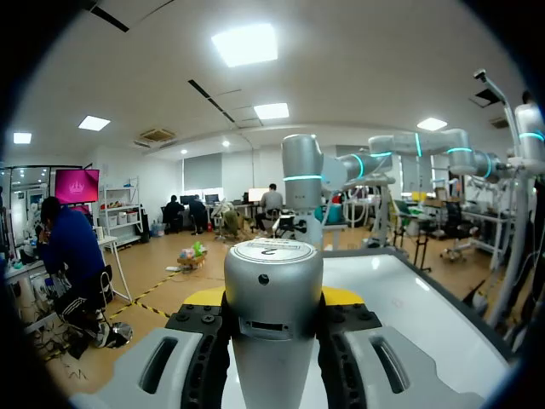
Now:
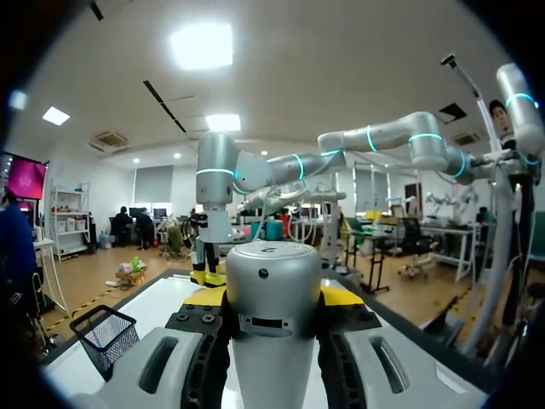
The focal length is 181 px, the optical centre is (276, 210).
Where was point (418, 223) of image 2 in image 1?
[460, 207]
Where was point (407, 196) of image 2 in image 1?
[450, 178]
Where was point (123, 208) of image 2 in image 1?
[174, 197]
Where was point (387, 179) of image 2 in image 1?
[431, 161]
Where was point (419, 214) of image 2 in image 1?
[461, 197]
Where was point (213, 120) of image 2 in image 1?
[261, 109]
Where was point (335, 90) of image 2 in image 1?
[377, 77]
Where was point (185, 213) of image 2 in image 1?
[238, 197]
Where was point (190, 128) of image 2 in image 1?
[238, 118]
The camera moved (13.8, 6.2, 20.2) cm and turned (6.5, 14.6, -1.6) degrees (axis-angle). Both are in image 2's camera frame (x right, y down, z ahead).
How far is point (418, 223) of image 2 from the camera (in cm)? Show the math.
Same point in image 1: (460, 207)
Lens distortion: too large to triangulate
Depth ≈ 243.9 cm
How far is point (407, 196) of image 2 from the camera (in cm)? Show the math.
Same point in image 1: (450, 178)
Lens distortion: too large to triangulate
Depth ≈ 444.4 cm
